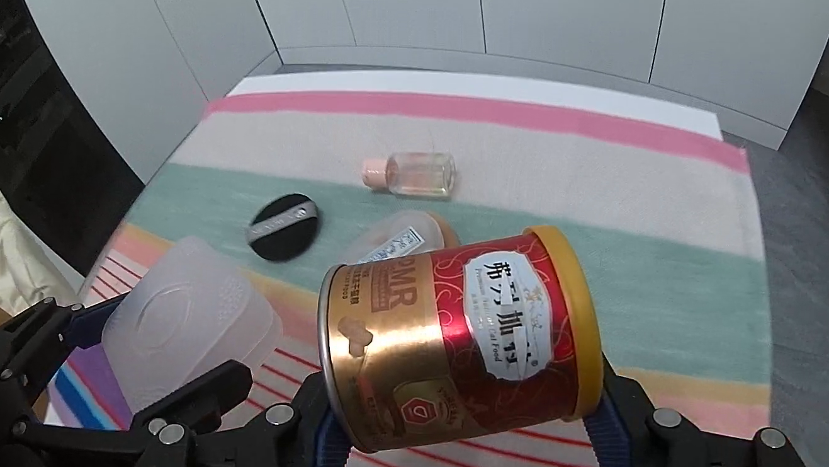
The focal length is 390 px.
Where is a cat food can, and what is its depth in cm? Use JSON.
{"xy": [479, 338], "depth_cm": 7.9}
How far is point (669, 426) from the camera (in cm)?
6.8
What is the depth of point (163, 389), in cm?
10.6
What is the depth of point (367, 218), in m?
0.255
